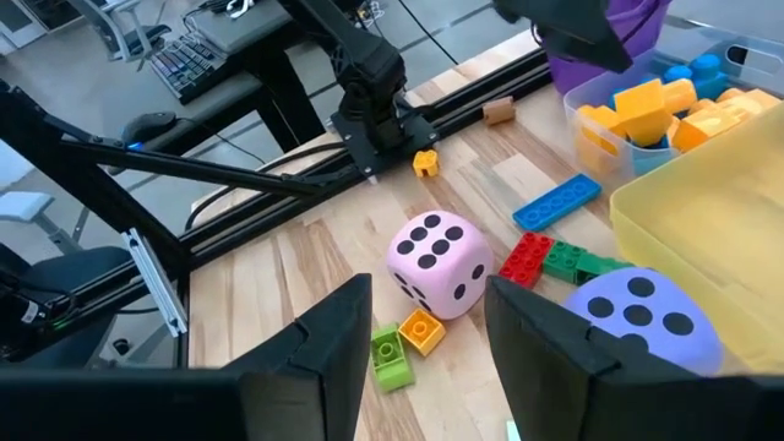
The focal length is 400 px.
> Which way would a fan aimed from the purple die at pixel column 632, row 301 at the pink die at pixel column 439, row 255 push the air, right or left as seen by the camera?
Left.
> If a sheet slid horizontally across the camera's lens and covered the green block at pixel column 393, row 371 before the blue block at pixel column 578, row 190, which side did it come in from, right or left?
Left.
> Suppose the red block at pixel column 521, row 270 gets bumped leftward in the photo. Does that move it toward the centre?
Yes.
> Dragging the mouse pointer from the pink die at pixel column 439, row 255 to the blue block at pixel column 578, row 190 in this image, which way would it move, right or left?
Right.
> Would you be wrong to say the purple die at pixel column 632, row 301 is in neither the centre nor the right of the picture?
Yes.
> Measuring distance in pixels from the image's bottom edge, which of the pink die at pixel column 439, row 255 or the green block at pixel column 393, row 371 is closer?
The green block.
